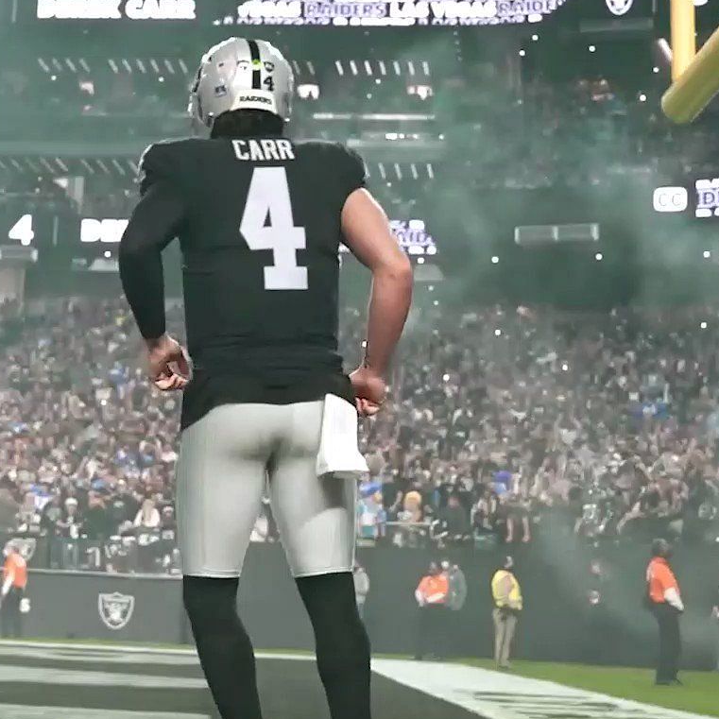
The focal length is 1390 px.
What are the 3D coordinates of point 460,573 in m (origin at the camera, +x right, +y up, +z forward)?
(1.41, -3.00, 19.75)

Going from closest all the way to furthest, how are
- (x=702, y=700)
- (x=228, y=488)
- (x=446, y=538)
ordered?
(x=228, y=488)
(x=702, y=700)
(x=446, y=538)

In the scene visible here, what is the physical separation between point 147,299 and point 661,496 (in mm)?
18502

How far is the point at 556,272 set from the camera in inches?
1254

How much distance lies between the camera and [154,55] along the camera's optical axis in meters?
34.7

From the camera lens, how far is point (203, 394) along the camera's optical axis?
11.7 feet

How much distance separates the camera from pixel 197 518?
354 centimetres

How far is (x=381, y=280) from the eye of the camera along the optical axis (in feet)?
12.2

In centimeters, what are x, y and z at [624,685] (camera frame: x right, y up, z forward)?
(277, -342, 1491)

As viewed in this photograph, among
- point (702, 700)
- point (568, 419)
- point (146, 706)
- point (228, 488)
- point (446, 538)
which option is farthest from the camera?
point (568, 419)

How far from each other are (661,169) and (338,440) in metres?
27.7

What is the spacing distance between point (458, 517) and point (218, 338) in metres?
17.1

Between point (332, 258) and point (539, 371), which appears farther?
point (539, 371)

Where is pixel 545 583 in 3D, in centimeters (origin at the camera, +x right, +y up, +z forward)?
(260, -313, 1972)

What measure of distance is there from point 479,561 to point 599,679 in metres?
4.19

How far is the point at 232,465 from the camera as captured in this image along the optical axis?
353 cm

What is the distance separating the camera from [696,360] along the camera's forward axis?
26.7 metres

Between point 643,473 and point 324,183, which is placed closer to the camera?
point 324,183

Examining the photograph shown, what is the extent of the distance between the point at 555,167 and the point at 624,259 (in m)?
2.74

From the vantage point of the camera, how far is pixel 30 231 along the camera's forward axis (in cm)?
3201

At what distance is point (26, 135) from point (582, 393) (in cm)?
1540

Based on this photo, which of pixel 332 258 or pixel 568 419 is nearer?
pixel 332 258

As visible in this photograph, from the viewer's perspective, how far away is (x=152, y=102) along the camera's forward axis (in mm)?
34284
